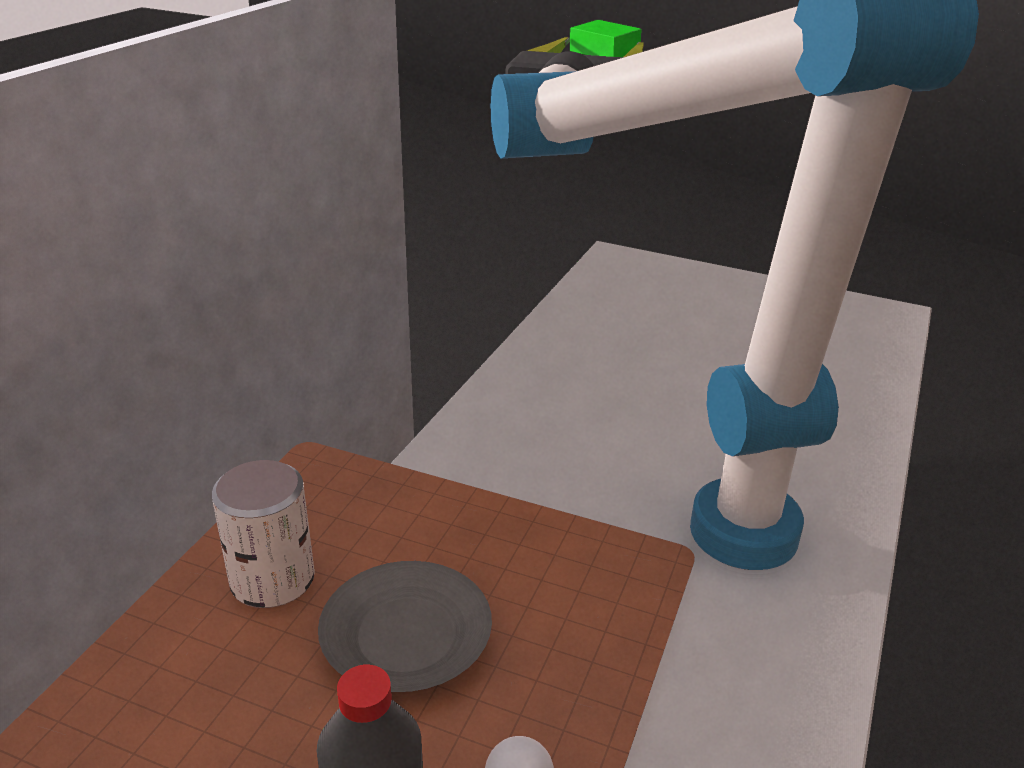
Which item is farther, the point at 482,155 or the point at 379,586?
the point at 482,155

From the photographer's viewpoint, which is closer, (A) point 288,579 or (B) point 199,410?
(A) point 288,579

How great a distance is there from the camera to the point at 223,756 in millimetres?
679

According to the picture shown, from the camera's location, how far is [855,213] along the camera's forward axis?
0.66m

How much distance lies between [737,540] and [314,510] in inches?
15.94

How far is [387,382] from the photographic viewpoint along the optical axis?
1.72m

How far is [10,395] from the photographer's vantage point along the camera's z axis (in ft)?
3.12

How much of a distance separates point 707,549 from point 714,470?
0.445ft

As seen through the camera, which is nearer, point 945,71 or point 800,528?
point 945,71

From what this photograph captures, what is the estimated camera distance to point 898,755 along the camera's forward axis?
1.44 meters

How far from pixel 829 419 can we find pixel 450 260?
220.6 centimetres

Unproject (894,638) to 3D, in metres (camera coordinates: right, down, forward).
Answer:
(0.677, 0.450, 1.641)

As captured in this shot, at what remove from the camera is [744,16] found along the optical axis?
10.951 ft

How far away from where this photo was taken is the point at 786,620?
806 millimetres

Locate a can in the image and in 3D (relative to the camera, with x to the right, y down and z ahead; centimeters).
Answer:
(264, 533), at (-20.1, 12.1, 75.2)

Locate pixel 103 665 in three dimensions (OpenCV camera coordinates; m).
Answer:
(-0.329, 0.226, 0.746)

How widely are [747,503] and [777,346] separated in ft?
0.55

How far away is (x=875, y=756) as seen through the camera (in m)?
1.44
